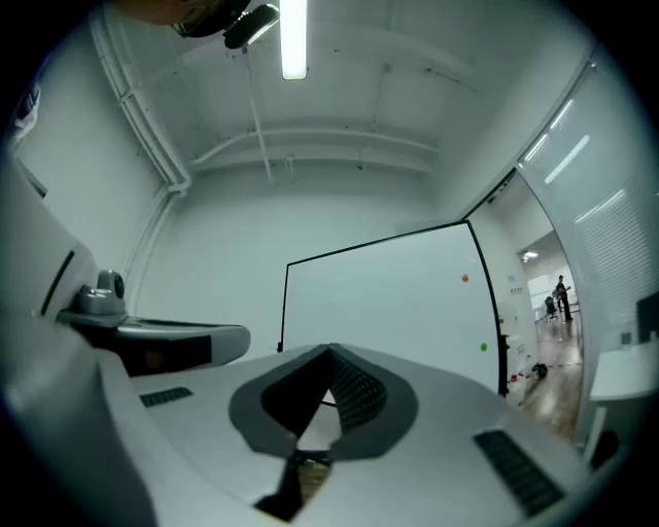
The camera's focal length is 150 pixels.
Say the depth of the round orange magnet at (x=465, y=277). 0.56 m, roughly.
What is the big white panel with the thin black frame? It is a whiteboard.
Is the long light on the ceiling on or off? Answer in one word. On
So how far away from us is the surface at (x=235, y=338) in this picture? Around 0.11 m.
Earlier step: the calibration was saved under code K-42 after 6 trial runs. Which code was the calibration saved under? Code K-42
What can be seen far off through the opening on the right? A person in dark clothes is standing in the area beyond the opening.
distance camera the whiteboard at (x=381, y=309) 0.71 m or so.
